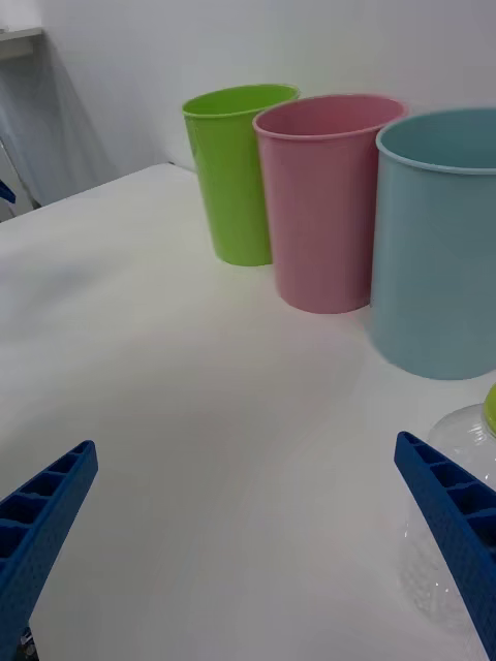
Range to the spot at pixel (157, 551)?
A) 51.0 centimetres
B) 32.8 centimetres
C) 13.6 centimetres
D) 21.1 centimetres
B
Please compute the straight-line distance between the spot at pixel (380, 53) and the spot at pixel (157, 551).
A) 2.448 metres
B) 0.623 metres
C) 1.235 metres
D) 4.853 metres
B
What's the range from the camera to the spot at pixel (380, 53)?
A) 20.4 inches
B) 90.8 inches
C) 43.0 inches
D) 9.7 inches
A
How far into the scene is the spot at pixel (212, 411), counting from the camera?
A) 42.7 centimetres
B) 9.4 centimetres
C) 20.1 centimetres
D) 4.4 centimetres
A
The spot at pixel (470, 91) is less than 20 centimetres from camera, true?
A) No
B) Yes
A
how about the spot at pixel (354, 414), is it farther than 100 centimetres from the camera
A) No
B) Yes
A
